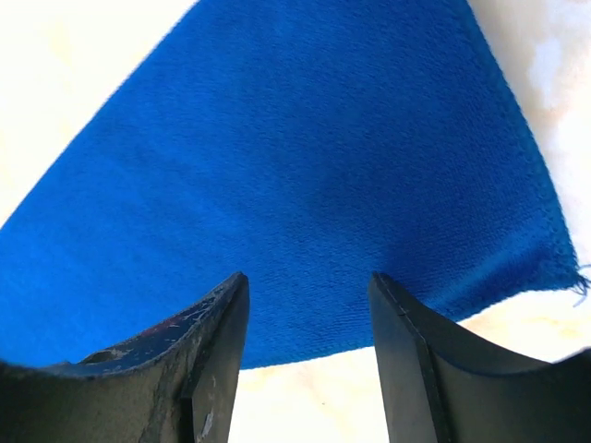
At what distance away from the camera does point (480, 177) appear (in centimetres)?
12.6

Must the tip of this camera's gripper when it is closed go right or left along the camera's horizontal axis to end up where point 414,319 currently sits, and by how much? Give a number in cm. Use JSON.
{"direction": "right", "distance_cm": 2.3}

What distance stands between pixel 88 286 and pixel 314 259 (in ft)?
0.577

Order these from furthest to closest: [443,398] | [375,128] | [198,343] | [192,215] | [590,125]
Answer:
[192,215]
[375,128]
[590,125]
[198,343]
[443,398]

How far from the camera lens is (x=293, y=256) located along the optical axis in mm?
178

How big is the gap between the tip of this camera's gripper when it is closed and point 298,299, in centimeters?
4.1

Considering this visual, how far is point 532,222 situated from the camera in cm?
12.4

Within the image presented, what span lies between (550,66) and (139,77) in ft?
0.521

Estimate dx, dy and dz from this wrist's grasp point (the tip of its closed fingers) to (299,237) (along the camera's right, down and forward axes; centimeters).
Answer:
(-0.4, -1.4, 2.4)

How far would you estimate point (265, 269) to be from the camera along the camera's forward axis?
7.46 inches

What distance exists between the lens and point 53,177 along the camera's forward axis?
9.40 inches

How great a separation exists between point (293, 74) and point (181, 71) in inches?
2.05

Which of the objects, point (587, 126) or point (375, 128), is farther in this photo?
point (375, 128)

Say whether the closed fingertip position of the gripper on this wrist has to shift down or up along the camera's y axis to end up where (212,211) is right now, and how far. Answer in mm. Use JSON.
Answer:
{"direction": "up", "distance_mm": 26}

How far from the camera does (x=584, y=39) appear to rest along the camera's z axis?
103 mm

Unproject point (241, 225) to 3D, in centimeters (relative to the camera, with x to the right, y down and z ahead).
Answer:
(-2.4, 0.2, 18.6)

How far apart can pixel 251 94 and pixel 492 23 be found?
8.7 cm

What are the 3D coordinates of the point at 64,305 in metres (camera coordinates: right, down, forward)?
(-0.166, 0.061, 0.296)

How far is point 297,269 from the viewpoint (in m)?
0.180

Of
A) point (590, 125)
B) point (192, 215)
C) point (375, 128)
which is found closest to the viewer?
point (590, 125)

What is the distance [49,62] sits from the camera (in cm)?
21.0

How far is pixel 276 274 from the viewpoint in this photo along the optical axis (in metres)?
0.187

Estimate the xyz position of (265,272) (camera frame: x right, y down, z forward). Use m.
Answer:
(-0.014, 0.024, 0.190)

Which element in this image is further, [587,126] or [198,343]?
[587,126]

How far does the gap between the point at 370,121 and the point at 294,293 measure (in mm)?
89

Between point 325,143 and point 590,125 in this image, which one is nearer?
point 590,125

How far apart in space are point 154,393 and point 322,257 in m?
0.113
